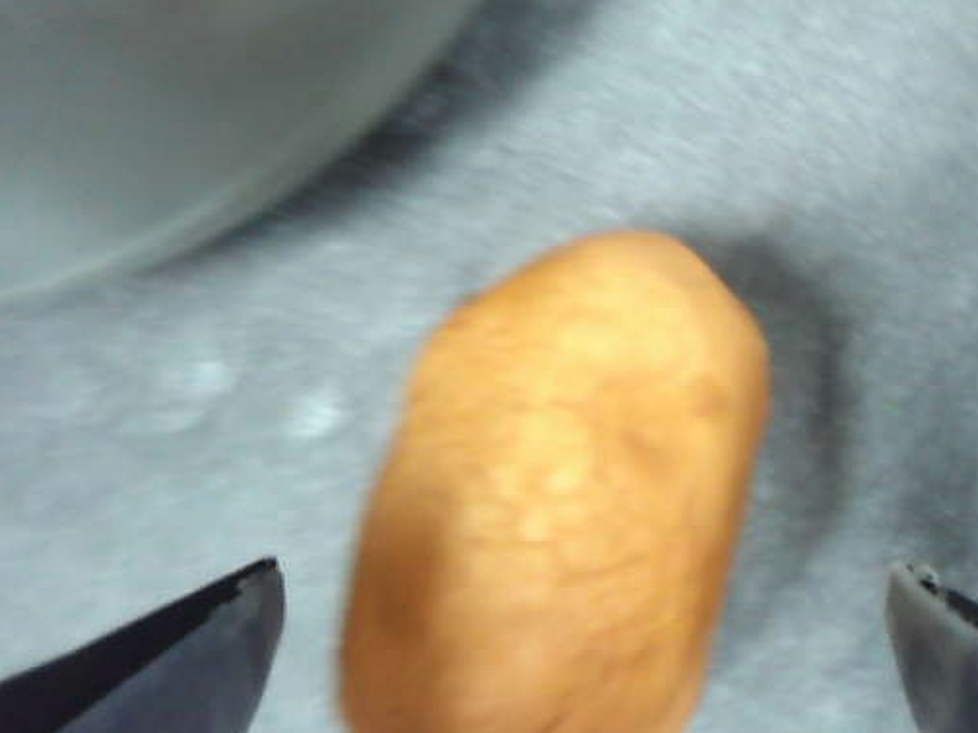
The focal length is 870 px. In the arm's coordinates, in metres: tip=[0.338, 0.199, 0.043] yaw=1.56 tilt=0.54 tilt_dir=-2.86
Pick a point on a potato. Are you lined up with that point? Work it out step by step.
Potato: at (559, 522)
Going straight down, the gripper lands at: (602, 582)
Gap right in the picture ≈ -0.002 m
Gap up in the picture ≈ 0.008 m
Picture right, in the arm's axes = (cos(yaw), sin(yaw)) = (cos(1.56), sin(1.56)) = (0.011, 1.000)
Picture up, in the arm's axes = (-sin(yaw), cos(yaw)) = (-1.000, 0.011)
Move = gap right × picture right + gap up × picture up = -0.002 × (0.011, 1.000) + 0.008 × (-1.000, 0.011) = (-0.008, -0.002) m
New position = tip + move = (0.338, 0.199) + (-0.008, -0.002) = (0.330, 0.197) m
Distance to move = √((-0.008)² + (-0.002)²) = 0.008 m
Lined up (within 0.02 m)? 0.008 < 0.02, so yes
